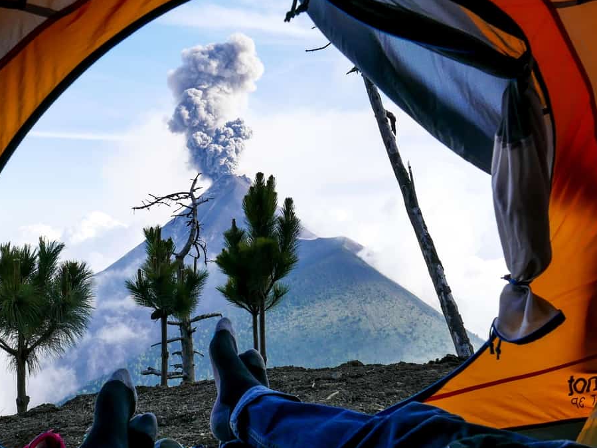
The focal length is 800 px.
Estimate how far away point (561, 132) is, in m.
1.61
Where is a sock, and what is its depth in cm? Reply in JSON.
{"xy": [227, 378], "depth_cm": 161.9}
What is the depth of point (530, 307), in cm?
145.7
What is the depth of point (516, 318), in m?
1.50
